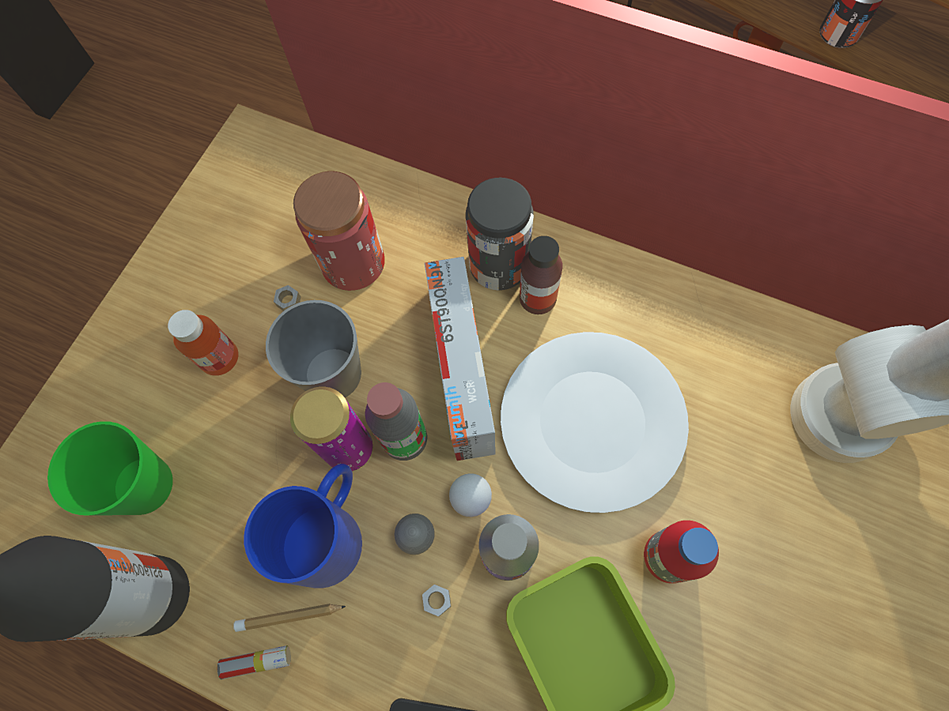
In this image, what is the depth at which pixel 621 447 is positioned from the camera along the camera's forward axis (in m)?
0.729

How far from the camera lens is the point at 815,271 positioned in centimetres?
91.8

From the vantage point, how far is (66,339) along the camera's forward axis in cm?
179.2

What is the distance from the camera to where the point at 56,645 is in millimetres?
1530

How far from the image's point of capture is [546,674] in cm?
65.6

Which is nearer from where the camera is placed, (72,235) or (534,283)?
(534,283)

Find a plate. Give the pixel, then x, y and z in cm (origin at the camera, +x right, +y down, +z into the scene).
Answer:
(594, 422), at (12.7, 7.1, 74.0)

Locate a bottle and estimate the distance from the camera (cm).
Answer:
(508, 547), 59.3 cm

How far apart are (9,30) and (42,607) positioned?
75.50 inches

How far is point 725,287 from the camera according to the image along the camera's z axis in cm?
79.5

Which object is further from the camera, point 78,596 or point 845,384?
point 845,384

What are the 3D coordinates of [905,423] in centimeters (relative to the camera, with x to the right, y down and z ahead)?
(37.1, 5.8, 59.8)

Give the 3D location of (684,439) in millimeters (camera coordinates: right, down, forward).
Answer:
(217, 87, 719)

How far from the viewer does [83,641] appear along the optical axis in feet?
5.023

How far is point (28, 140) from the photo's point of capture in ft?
6.630

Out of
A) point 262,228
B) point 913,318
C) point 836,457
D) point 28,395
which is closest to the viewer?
point 836,457

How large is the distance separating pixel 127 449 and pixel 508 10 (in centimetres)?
61.1

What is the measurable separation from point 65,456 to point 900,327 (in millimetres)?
776

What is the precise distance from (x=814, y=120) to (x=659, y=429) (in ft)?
1.151
